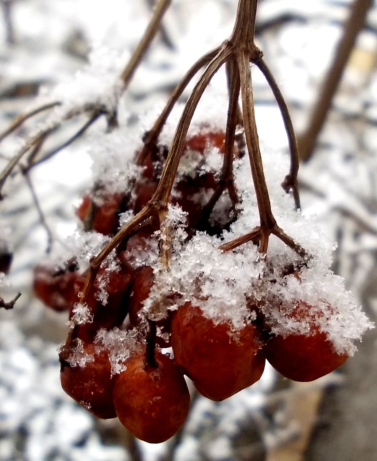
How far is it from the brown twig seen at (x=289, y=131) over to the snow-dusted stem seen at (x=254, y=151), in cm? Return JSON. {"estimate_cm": 0.9}
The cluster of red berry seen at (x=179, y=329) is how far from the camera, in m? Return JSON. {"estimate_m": 0.060}
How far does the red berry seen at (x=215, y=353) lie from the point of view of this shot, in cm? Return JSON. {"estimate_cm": 5.8}
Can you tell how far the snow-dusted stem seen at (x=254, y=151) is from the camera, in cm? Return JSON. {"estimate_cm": 6.2}
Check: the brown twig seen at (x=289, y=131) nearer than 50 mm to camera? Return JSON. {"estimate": false}
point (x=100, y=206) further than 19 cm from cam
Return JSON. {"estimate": false}
